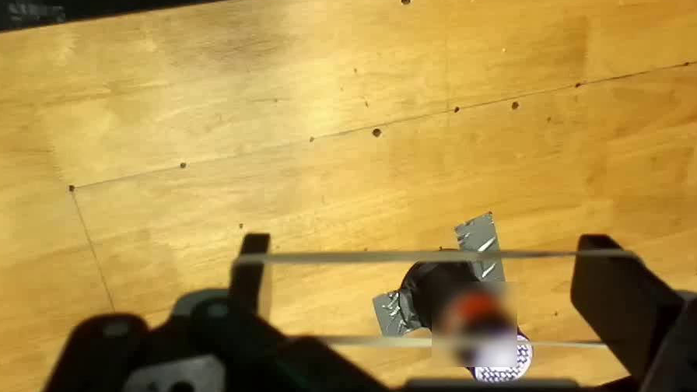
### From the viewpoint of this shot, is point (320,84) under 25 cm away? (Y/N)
N.

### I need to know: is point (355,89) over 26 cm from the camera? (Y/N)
Y.

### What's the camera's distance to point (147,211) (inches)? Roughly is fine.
22 in.

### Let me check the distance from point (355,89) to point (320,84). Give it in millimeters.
37 mm.

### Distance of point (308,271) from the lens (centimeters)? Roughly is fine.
63 cm.

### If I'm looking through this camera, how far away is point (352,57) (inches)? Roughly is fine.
22 in.

